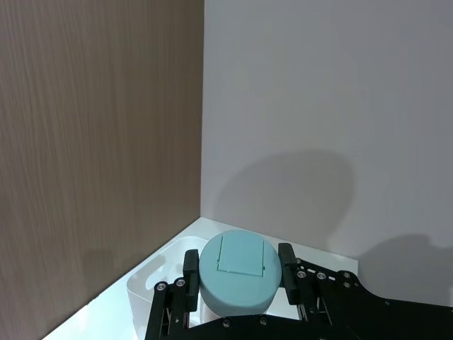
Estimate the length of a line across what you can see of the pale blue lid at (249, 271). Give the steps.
Physical size ≈ 4.8 cm
Edge pixels: (200, 275), (280, 269)
Size in the image = √((280 − 200)² + (275 − 269)²) = 80 px
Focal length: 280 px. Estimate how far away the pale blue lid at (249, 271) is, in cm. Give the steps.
Distance = focal length × physical size ÷ size in the image = 280 × 4.8 ÷ 80 = 16.8 cm
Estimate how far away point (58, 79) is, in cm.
43.1
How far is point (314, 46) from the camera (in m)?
0.64
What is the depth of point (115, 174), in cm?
57.1
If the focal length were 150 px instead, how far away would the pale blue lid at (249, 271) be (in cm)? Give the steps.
Distance = focal length × physical size ÷ size in the image = 150 × 4.8 ÷ 80 = 9.0 cm
